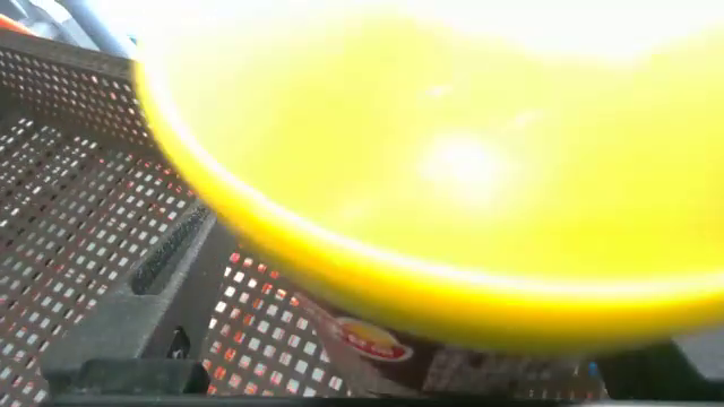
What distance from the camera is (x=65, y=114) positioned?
12.78 inches

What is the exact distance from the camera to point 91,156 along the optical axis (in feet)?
1.070

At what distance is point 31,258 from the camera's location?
0.282 meters

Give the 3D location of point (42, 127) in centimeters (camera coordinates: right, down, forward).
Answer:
(-30.4, -7.8, 34.7)

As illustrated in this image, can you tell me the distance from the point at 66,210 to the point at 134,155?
6.8cm

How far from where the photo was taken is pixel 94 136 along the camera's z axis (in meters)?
0.327

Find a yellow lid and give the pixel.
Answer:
(454,170)

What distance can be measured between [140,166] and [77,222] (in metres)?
0.064

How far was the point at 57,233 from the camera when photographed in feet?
0.954

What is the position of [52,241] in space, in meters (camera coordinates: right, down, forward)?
(-0.243, 0.025, 0.287)

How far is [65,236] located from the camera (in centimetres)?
28.7

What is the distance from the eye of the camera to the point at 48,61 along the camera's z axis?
28.9cm

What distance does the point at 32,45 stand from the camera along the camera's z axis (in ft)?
0.977
